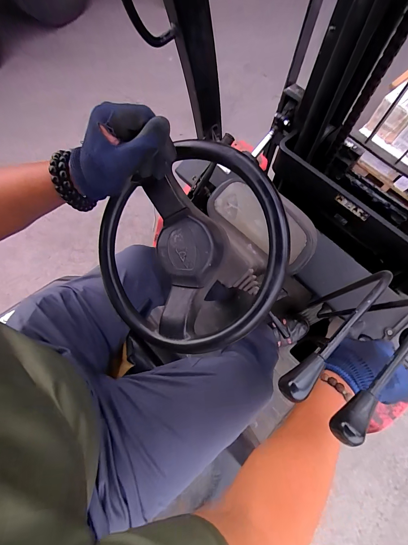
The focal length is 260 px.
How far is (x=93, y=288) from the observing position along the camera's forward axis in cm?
56.0

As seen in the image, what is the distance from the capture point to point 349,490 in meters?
1.368

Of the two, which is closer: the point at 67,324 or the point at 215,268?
the point at 215,268

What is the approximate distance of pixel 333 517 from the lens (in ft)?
4.363

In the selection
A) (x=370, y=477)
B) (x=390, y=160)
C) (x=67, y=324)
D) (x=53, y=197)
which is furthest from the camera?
(x=370, y=477)

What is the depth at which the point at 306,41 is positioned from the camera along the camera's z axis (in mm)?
949

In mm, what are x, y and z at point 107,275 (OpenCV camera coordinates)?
(-149, 5, 410)

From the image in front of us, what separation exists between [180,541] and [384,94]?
2070 mm

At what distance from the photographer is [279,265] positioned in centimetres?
31.4

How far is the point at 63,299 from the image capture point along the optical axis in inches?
21.55

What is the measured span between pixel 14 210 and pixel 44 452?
29.5 centimetres

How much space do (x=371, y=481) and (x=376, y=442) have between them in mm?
191

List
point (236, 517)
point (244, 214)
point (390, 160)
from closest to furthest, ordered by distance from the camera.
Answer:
point (236, 517) → point (244, 214) → point (390, 160)

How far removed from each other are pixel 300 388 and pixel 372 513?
1639mm

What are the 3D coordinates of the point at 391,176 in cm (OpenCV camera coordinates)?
(123.5, -63.1, 174.8)

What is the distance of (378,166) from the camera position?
5.780 feet

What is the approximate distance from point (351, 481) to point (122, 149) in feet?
6.069

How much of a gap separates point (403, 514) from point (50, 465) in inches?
73.81

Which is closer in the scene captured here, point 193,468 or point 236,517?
point 236,517

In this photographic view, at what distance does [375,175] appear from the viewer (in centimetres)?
177.8

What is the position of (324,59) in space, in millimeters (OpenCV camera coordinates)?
(331, -585, 729)

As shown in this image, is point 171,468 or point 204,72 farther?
point 204,72

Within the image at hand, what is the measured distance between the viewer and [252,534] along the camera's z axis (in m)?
0.259
